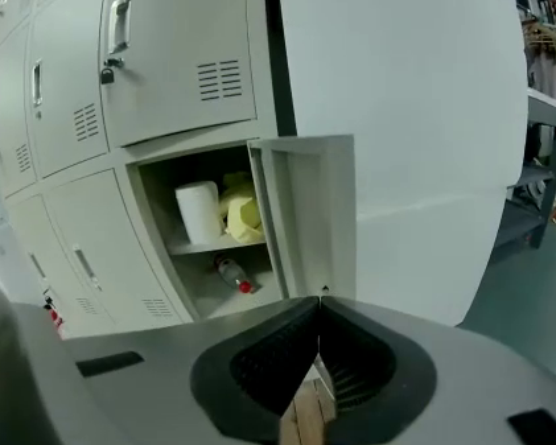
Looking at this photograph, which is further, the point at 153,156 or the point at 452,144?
the point at 153,156

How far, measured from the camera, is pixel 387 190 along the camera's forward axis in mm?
292

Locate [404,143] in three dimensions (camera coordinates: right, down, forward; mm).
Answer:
(196, -125, 255)

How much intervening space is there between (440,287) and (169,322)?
0.71 m

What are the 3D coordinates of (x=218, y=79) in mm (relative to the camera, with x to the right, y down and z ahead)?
(-105, -224, 278)

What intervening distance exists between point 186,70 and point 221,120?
103mm

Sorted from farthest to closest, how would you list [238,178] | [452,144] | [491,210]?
1. [238,178]
2. [491,210]
3. [452,144]

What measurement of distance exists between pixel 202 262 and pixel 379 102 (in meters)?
0.70

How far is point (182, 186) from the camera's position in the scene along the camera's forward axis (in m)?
0.44

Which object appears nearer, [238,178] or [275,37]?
[275,37]

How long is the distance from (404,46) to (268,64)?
0.707 feet

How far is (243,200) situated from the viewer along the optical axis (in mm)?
466

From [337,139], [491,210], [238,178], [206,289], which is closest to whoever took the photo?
[337,139]

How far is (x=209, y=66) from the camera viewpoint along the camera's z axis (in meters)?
0.27

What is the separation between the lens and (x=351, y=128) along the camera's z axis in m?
0.26

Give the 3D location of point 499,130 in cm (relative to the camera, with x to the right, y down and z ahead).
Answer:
(42.0, -17.5, 21.0)

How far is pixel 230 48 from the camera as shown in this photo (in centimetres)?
25.6

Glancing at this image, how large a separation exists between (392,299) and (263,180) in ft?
1.24

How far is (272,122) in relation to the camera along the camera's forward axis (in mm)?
310

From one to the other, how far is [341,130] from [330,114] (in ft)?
0.09

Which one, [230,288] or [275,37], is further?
[230,288]

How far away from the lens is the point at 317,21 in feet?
0.64

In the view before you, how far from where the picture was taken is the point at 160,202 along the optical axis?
0.47 meters
